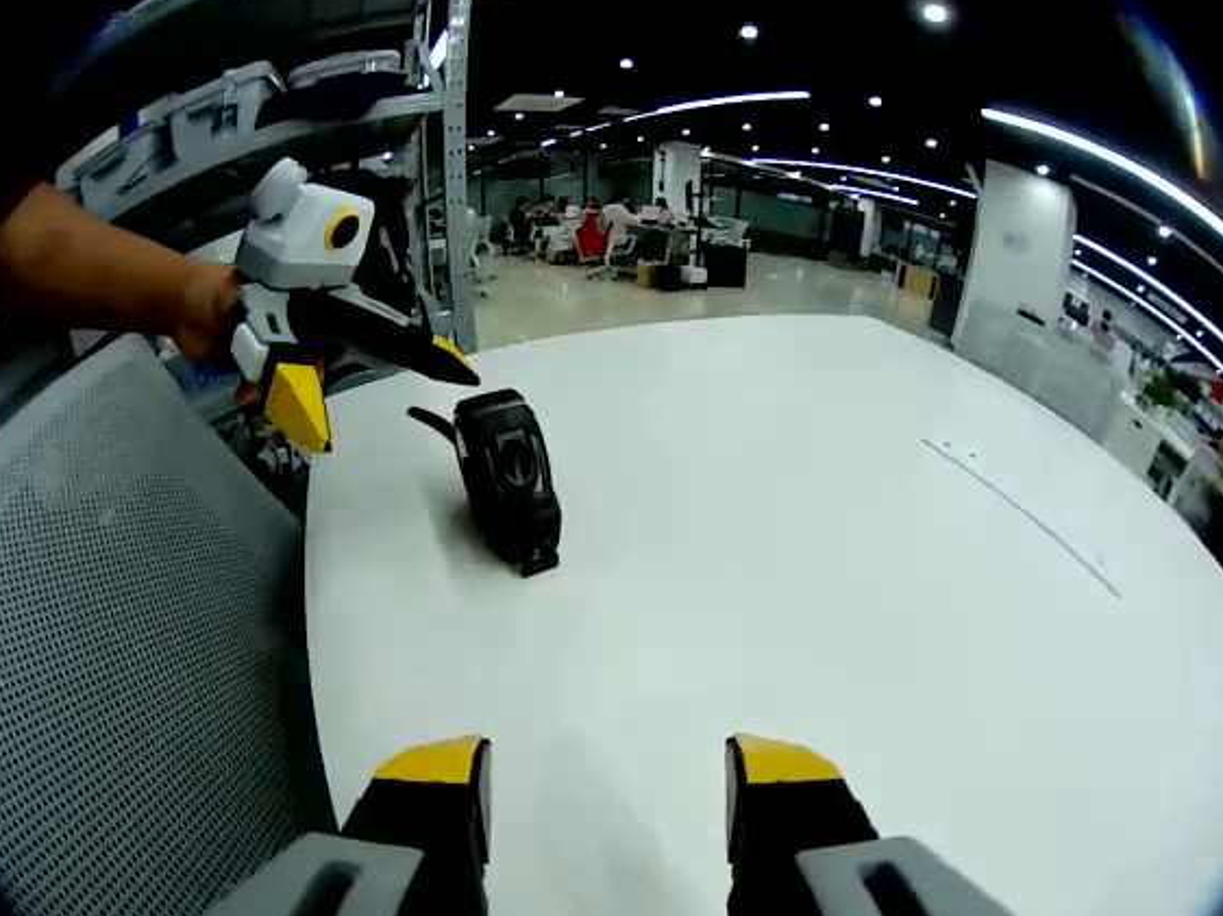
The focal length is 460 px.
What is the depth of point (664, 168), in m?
4.646
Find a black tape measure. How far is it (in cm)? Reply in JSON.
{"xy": [495, 431], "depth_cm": 24.2}
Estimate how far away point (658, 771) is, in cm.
17.5
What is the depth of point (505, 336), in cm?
288.8
